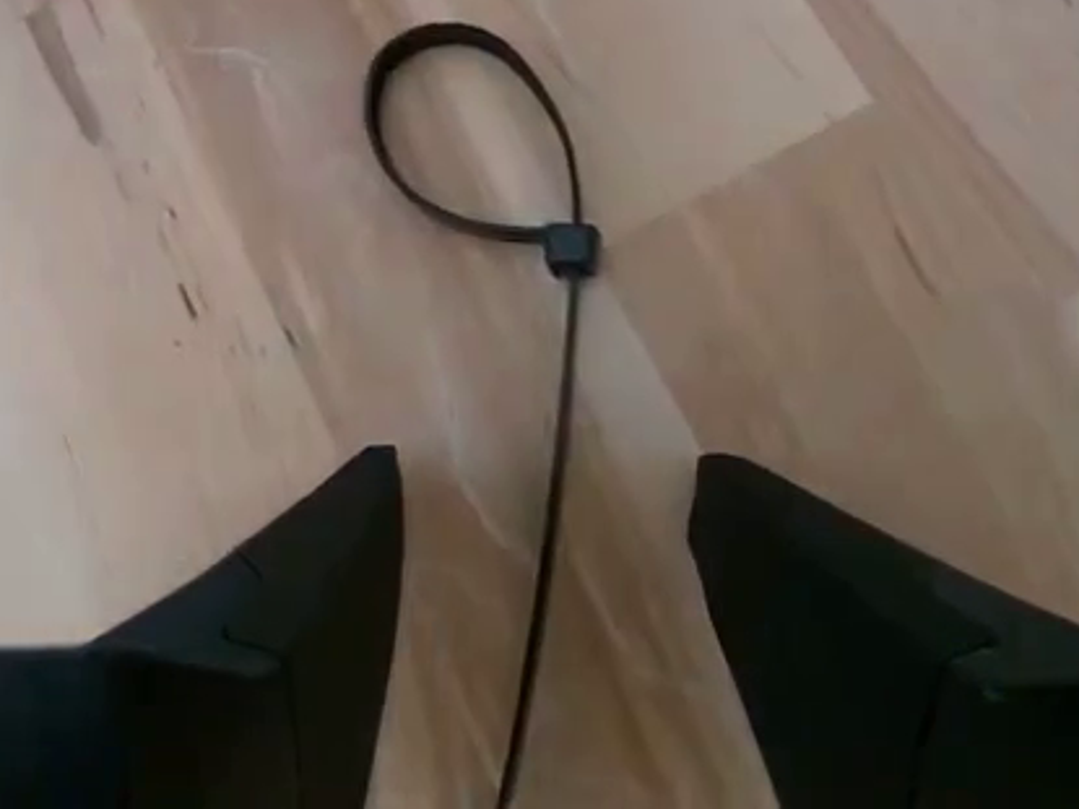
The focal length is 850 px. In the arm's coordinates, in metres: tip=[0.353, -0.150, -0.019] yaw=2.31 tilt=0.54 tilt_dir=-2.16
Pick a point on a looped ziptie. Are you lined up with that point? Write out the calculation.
Looped ziptie: at (555, 251)
Going straight down, the gripper lands at: (563, 496)
Offset right in the picture ≈ 0.000 m
Offset up in the picture ≈ 0.028 m
Picture right, in the arm's axes = (cos(yaw), sin(yaw)) = (cos(2.31), sin(2.31)) = (-0.674, 0.739)
Picture up, in the arm's axes = (-sin(yaw), cos(yaw)) = (-0.739, -0.674)
Move = offset right × picture right + offset up × picture up = 0.000 × (-0.674, 0.739) + 0.028 × (-0.739, -0.674) = (-0.021, -0.019) m
Goal = tip + move = (0.353, -0.150) + (-0.021, -0.019) = (0.332, -0.169) m
Length of the move = √((-0.021)² + (-0.019)²) = 0.028 m
Lined up (within 0.02 m)? 0.028 ≥ 0.02, so no
